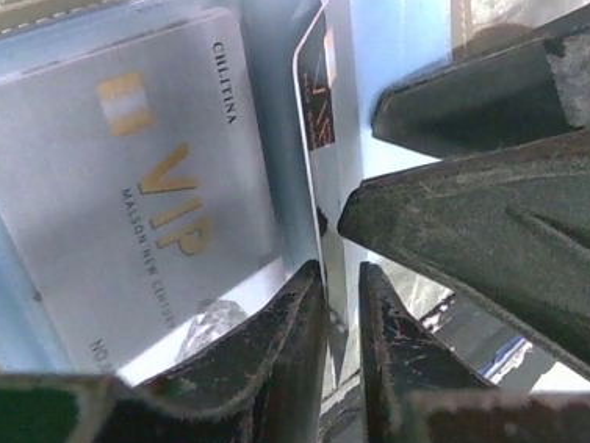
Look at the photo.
Query: If I add a logo on one half, which half keeps it off the part of the card holder located at (x=75, y=163), right or left?
Result: Right
Query: If this photo were printed on thin paper and viewed from the back against a light, which side would the grey credit card located at (x=116, y=155) be on, left or right?
Result: Right
